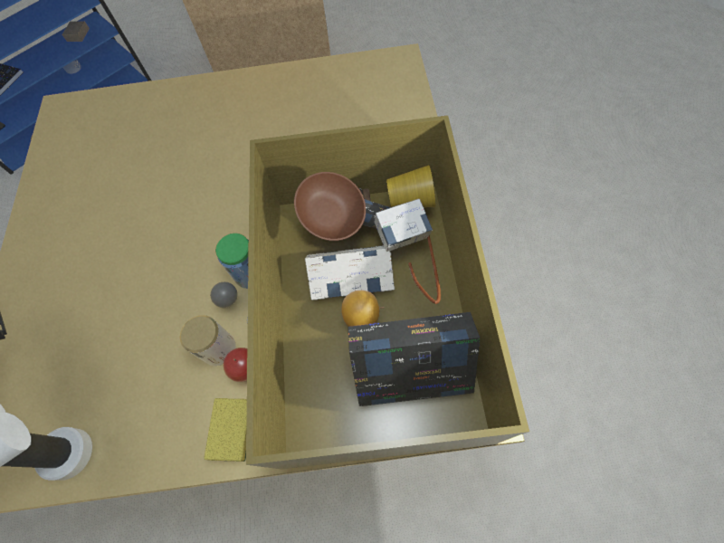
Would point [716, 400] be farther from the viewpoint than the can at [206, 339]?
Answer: Yes.
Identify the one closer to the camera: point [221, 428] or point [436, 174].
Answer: Point [221, 428].
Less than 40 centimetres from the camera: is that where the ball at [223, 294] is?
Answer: No.
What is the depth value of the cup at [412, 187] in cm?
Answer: 90.3 centimetres.
